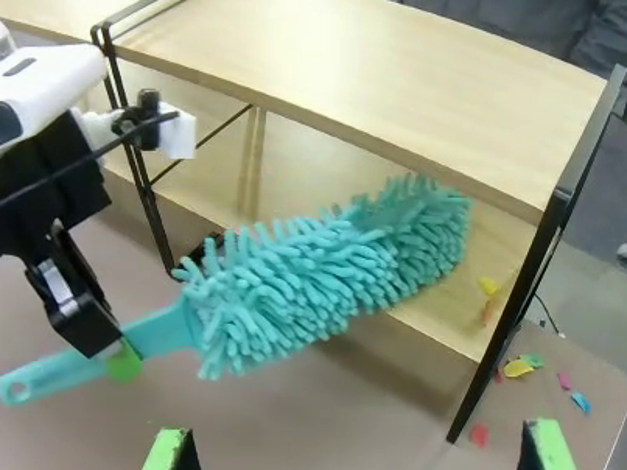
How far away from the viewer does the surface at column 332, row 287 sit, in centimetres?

About 41.5 centimetres from the camera.

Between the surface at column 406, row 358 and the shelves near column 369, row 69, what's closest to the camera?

The shelves near column 369, row 69 is closest.

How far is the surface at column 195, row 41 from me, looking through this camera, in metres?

It's roughly 0.465 metres from the lens.

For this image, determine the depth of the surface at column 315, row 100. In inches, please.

Maybe 15.6 inches.

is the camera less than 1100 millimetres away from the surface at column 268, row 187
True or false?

true

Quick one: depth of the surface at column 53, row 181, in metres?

About 0.280 metres from the camera.

